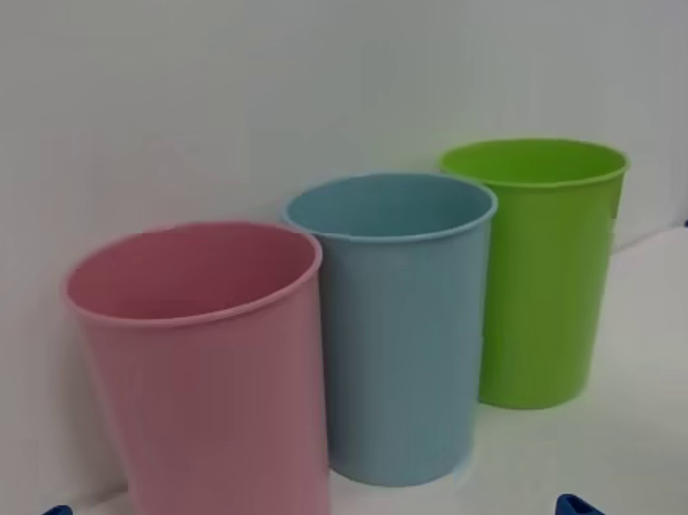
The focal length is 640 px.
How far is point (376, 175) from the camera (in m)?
0.56
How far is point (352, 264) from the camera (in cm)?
44.0
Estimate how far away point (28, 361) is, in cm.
46.9
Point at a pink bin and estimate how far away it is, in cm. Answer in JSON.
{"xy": [209, 374], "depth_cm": 36.6}
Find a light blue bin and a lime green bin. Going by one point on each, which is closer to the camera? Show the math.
Light blue bin: at (403, 284), depth: about 44.2 cm
Lime green bin: at (551, 237), depth: about 52.7 cm
Compare the depths: 44.2 < 52.7
Answer: light blue bin
